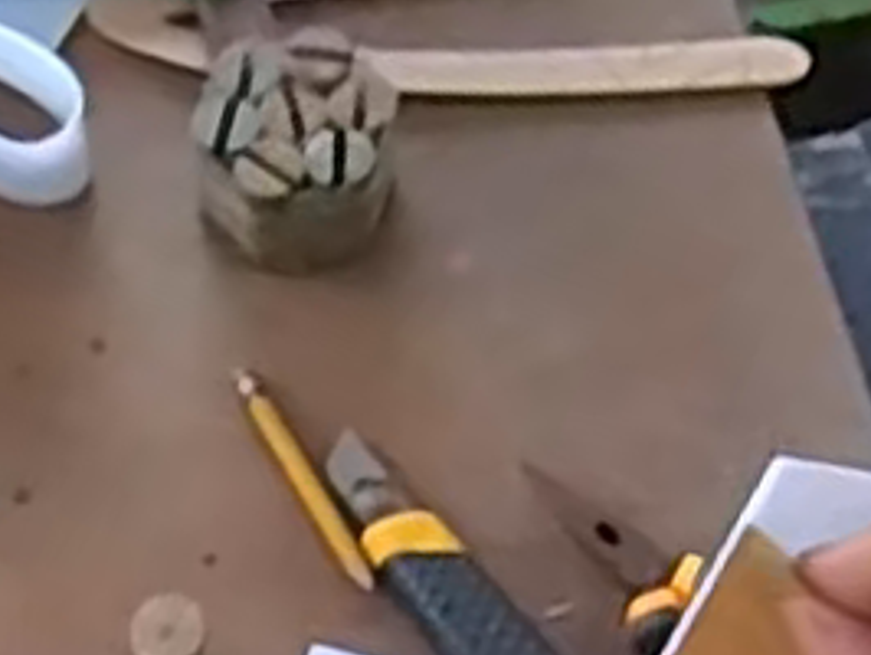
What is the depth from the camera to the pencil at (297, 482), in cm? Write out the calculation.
Opposite edges: (240, 373), (370, 591)
Real size across the line of sight ≈ 9.1 cm
Apparent size = √((370 − 240)² + (591 − 373)²) = 254 px
Focal length ≈ 1870 px
Depth = focal length × real size / apparent size = 1870 × 9.1 / 254 = 67.0 cm
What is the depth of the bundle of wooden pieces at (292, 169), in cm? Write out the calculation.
Opposite edges: (292, 37), (292, 274)
Real size across the line of sight ≈ 8.8 cm
Apparent size = 274 − 37 = 237 px
Depth = focal length × real size / apparent size = 1870 × 8.8 / 237 = 69.4 cm
